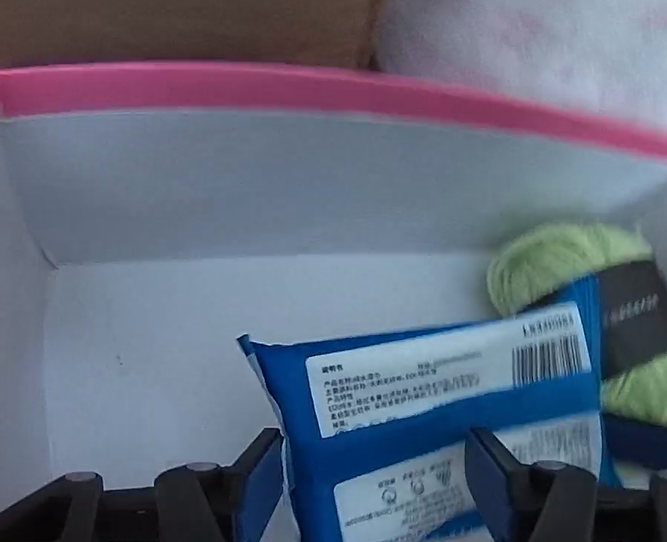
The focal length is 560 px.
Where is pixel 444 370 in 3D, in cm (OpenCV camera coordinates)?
(3.0, 2.7, 14.8)

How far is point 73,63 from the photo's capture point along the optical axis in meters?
0.132

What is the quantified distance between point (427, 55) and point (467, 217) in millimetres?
69

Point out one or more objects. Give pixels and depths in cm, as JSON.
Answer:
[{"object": "pink box", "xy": [219, 79], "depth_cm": 13.4}, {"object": "blue wipes pack", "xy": [429, 389], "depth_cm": 14.6}]

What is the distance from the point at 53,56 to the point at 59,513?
113 mm

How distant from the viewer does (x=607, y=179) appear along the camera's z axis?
0.678 feet

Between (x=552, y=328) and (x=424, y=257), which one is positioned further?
(x=424, y=257)

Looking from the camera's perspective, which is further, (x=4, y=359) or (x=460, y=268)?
(x=460, y=268)

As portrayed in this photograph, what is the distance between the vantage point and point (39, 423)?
17.6 cm

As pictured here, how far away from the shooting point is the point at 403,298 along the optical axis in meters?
0.245

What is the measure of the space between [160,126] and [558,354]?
0.135 meters

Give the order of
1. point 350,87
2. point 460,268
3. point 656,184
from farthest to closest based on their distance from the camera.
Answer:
point 460,268 → point 656,184 → point 350,87

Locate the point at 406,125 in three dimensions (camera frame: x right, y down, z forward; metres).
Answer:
(0.021, -0.044, 0.164)

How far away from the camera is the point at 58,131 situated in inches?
5.30

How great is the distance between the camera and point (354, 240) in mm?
232

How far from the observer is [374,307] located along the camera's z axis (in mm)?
240

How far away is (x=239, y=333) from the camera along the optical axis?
8.62 inches

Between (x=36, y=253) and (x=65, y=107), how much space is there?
0.082m
